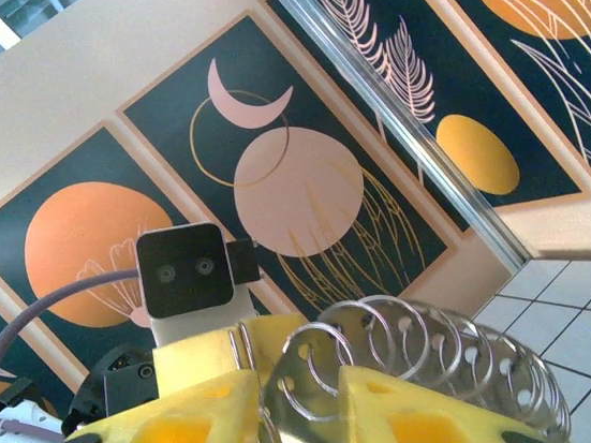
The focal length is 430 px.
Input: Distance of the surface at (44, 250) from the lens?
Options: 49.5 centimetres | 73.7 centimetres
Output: 73.7 centimetres
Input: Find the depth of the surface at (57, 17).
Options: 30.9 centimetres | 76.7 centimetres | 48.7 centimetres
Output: 76.7 centimetres
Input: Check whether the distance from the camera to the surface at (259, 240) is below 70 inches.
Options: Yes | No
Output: Yes
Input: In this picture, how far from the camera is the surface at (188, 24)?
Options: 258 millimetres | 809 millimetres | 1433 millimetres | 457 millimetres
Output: 809 millimetres
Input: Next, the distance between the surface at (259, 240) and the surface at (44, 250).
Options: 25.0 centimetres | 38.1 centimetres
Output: 38.1 centimetres
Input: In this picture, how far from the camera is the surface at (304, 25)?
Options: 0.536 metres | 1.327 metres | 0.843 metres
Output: 0.843 metres
